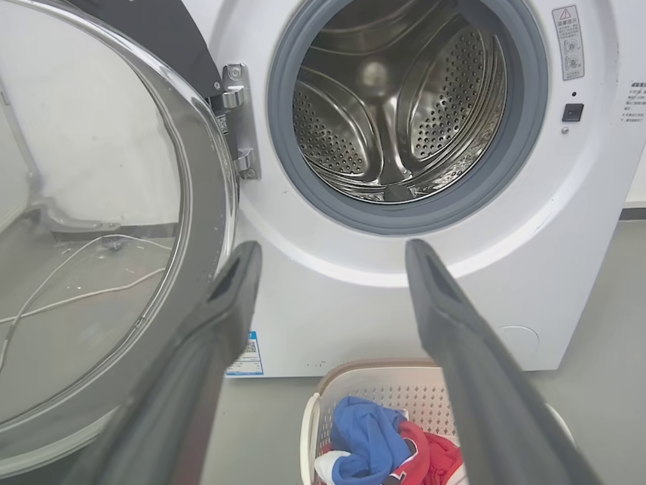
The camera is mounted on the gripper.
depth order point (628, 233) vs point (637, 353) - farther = point (628, 233)
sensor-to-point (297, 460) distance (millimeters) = 584
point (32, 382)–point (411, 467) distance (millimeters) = 379
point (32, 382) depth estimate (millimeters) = 281
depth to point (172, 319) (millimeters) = 369
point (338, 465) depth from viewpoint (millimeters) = 397
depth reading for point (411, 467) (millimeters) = 422
